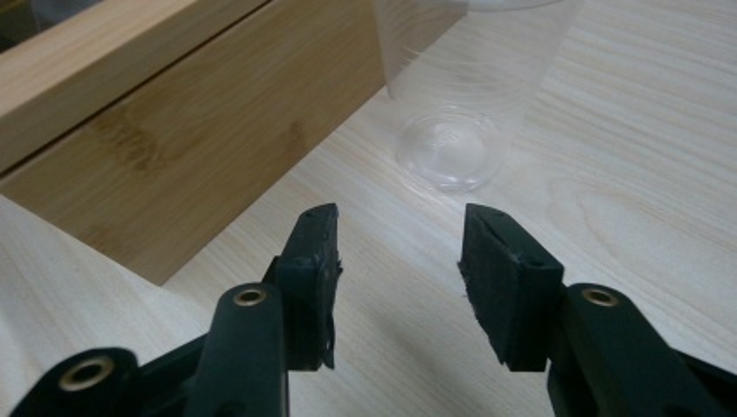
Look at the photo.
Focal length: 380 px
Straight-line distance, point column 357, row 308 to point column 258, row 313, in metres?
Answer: 0.087 m
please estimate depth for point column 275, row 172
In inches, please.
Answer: 6.9 in
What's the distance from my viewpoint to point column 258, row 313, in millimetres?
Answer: 64 mm
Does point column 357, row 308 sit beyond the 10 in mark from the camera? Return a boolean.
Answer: false
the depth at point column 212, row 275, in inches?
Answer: 6.2 in
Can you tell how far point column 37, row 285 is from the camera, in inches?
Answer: 6.3 in
